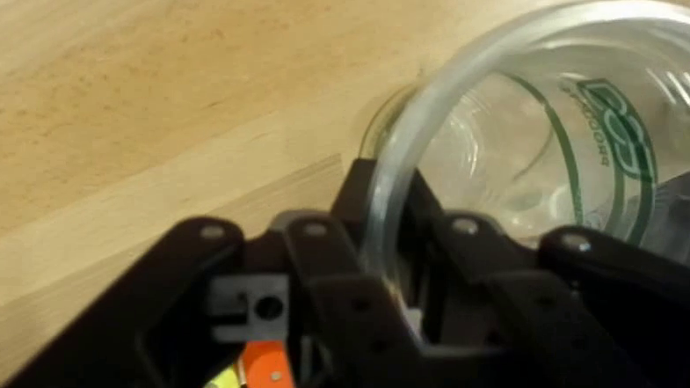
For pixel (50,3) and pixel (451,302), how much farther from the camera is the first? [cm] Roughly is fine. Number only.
23

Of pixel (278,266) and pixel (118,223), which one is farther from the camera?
pixel (118,223)

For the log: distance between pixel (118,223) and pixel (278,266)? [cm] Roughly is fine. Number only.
31

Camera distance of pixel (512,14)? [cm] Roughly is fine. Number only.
42

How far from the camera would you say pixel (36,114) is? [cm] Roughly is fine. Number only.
37

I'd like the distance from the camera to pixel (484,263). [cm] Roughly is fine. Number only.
12

